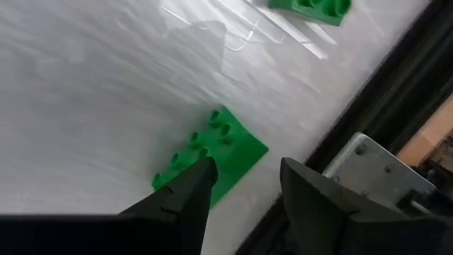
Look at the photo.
- the long green block at <234, 156> relative to the jaws, all three axes please
- 0.7 centimetres left; 0.5 centimetres up; 0.2 centimetres forward
